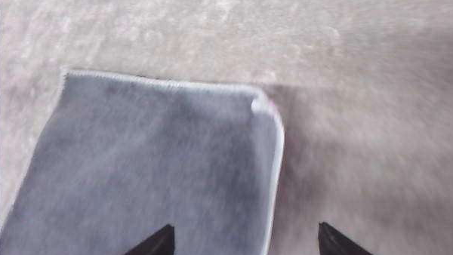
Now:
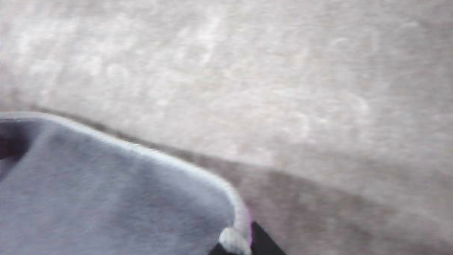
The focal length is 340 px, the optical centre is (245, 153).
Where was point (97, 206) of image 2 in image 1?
[144, 128]
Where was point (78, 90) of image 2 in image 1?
[120, 53]
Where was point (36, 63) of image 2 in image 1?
[80, 38]
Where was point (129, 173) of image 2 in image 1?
[168, 102]
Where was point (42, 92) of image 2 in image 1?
[87, 59]
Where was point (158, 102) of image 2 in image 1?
[188, 52]
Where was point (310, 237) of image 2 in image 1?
[303, 119]
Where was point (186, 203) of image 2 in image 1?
[215, 114]
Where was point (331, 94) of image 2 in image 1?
[314, 29]
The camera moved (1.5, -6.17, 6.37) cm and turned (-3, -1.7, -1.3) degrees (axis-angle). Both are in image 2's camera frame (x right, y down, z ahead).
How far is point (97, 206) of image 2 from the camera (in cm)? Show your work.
In image 1: (144, 128)
Lens distortion: small
Corrected for the turn = (144, 128) rotated by (3, 1.7, 1.3) degrees = (155, 108)
Parallax in y = 108 - 206 = -98 px
Pixels from centre = 108 - 153 = -45 px
Depth = (focal length * move down - pixels from centre * move ahead) / parallax = (340 * (-6.17) - (-45) * 6.37) / (-98) = (-2097.8 - (-286.65)) / (-98) = -1811.15 / (-98) = 18.5 cm
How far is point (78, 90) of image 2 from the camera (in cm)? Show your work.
In image 1: (120, 53)
Lens distortion: small
Corrected for the turn = (120, 53) rotated by (3, 1.7, 1.3) degrees = (132, 32)
Parallax in y = 32 - 90 = -58 px
Pixels from centre = 32 - 153 = -121 px
Depth = (focal length * move down - pixels from centre * move ahead) / parallax = (340 * (-6.17) - (-121) * 6.37) / (-58) = (-2097.8 - (-770.77)) / (-58) = -1327.03 / (-58) = 22.9 cm
